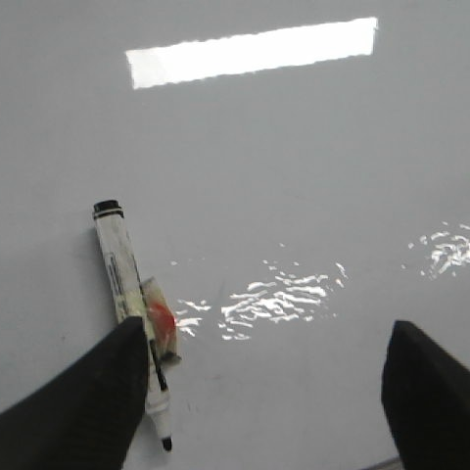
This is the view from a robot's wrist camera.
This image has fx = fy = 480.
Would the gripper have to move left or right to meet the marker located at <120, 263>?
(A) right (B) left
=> (B)
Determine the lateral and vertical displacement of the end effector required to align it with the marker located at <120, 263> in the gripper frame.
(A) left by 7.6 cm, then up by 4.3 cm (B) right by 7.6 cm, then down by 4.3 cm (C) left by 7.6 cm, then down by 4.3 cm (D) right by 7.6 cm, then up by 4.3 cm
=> (C)
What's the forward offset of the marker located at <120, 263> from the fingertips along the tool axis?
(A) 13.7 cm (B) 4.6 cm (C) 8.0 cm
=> (A)
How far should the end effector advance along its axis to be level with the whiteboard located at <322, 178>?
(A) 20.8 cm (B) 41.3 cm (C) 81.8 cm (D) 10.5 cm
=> (A)
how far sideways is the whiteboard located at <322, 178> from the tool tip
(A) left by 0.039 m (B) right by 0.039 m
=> (B)
